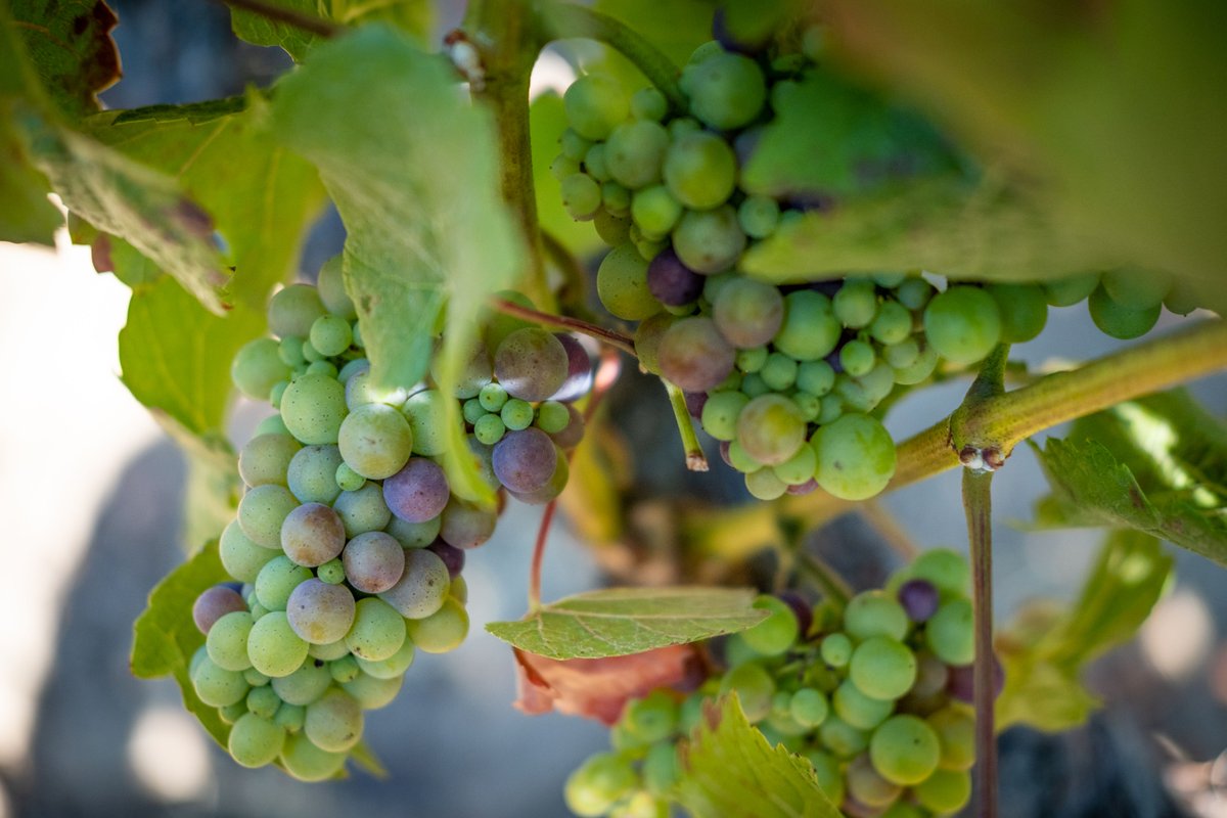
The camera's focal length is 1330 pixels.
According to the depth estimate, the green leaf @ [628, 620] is 0.244 m from the camera.
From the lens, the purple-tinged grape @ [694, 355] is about 0.204 m away.
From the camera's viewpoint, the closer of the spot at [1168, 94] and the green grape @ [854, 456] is the spot at [1168, 94].
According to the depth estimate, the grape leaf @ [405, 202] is 0.188 m from the camera.
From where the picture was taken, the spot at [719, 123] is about 0.199 m away.
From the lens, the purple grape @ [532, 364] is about 0.222 m away.
